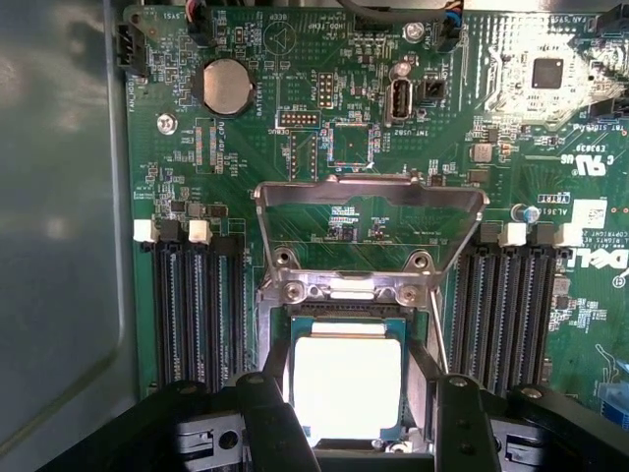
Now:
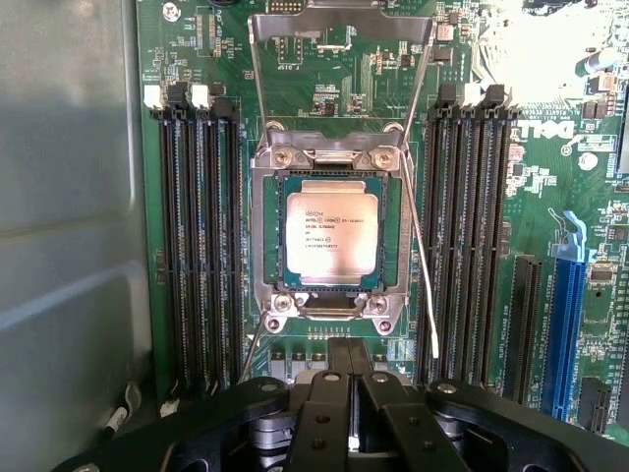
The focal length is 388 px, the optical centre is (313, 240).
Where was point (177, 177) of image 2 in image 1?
[172, 307]
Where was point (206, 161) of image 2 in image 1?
[206, 291]
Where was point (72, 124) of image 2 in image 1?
[44, 293]
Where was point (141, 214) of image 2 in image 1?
[131, 346]
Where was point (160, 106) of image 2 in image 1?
[152, 241]
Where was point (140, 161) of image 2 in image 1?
[130, 289]
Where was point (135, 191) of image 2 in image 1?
[124, 323]
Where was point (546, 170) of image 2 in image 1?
[595, 303]
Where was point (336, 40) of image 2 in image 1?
[356, 157]
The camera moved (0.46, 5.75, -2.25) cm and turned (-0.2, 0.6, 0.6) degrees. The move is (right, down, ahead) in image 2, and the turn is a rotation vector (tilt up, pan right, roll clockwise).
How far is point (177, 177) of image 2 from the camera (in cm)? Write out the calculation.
Match in image 1: (172, 307)
Lens distortion: small
Corrected for the turn = (172, 307) rotated by (0.2, -0.6, -0.6) degrees = (168, 307)
Parallax in y = 307 - 177 = 130 px
Pixels from centre = 307 - 240 = 67 px
Depth = (focal length × move down - pixels from centre × move ahead) / parallax = (388 × 5.75 - 67 × (-2.25)) / 130 = (2231 - (-150.75)) / 130 = 2381.75 / 130 = 18.3 cm
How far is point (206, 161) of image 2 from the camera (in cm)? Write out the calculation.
Match in image 1: (206, 291)
Lens distortion: small
Corrected for the turn = (206, 291) rotated by (0.2, -0.6, -0.6) degrees = (202, 291)
Parallax in y = 291 - 161 = 130 px
Pixels from centre = 291 - 240 = 51 px
Depth = (focal length × move down - pixels from centre × move ahead) / parallax = (388 × 5.75 - 51 × (-2.25)) / 130 = (2231 - (-114.75)) / 130 = 2345.75 / 130 = 18.0 cm
